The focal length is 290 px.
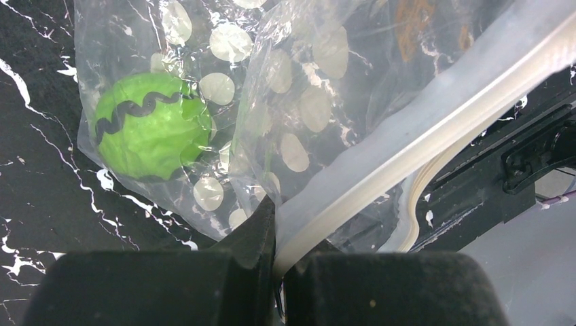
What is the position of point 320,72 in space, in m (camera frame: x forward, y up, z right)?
(0.291, 0.093, 0.038)

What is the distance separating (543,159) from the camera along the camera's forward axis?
16.41 inches

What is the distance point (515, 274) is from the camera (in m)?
0.496

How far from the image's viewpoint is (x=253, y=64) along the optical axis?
275 mm

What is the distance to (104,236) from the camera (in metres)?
0.279

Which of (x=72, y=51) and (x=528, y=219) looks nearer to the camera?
(x=72, y=51)

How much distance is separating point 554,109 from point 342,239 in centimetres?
35.3

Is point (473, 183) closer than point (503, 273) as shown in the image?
Yes

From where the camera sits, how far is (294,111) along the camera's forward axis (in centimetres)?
29.1

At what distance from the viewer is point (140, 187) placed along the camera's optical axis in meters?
0.267

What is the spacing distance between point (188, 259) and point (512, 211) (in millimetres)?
550

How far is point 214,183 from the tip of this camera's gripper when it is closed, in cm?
14.4

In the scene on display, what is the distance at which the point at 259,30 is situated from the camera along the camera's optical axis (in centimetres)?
26.8

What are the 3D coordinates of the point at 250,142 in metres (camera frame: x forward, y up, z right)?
(0.278, 0.022, -0.030)

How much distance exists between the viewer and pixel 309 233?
0.285 ft

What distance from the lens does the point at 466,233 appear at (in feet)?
1.399

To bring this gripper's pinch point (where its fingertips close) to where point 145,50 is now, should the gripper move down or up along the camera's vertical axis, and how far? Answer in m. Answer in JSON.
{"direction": "up", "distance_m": 0.116}

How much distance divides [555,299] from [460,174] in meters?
0.409

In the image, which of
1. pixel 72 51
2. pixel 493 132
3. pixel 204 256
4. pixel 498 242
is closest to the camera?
pixel 204 256

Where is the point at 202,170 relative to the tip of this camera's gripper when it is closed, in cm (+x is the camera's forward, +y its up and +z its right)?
(12.2, 1.3, -7.2)

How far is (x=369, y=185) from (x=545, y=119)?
0.475 metres

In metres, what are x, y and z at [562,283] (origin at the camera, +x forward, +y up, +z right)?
(0.548, -0.222, 0.527)

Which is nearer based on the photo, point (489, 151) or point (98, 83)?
point (98, 83)

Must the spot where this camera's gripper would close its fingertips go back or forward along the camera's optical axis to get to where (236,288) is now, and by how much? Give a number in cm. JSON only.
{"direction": "back", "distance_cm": 10.7}

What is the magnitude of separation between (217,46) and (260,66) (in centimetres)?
4.3

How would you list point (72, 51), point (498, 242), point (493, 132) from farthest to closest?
1. point (498, 242)
2. point (493, 132)
3. point (72, 51)

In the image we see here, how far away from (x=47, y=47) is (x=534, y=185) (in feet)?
2.024
